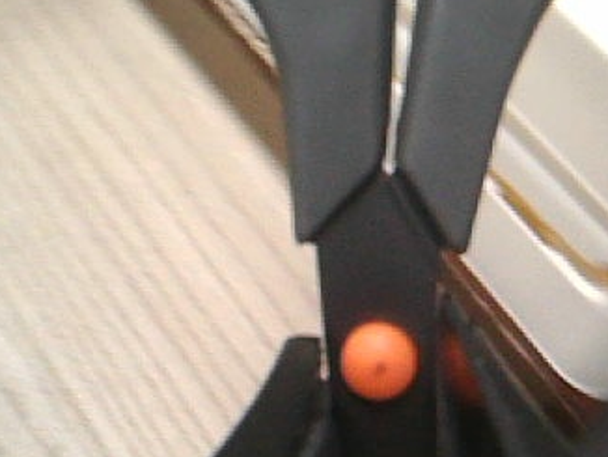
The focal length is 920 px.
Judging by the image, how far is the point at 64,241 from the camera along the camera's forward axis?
1.202ft

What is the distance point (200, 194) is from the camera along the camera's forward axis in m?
0.385

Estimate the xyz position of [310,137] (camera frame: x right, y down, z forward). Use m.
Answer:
(0.001, -0.010, 0.100)

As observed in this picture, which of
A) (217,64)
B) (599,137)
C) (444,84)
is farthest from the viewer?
(217,64)

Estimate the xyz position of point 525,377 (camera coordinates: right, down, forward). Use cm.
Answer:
(7.3, 4.9, 30.2)

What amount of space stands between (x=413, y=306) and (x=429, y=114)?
2.3 centimetres

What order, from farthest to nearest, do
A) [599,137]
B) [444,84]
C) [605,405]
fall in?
1. [605,405]
2. [599,137]
3. [444,84]

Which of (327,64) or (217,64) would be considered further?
(217,64)

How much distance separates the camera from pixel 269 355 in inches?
14.20

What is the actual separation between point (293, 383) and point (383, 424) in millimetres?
14

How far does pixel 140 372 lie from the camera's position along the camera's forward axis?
0.349m

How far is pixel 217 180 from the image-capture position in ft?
1.277

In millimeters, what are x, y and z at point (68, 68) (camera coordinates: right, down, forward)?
(-102, -70, 402)

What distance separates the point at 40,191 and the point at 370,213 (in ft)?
0.963

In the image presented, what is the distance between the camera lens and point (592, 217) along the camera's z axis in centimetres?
25.3

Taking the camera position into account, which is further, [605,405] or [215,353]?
[215,353]

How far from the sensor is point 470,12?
92 millimetres

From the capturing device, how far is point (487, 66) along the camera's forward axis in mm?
94

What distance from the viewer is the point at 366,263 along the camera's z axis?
10.4cm

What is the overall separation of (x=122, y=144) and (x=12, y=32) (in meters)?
0.073

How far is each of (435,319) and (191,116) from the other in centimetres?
30.6

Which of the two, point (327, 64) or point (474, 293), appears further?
point (474, 293)
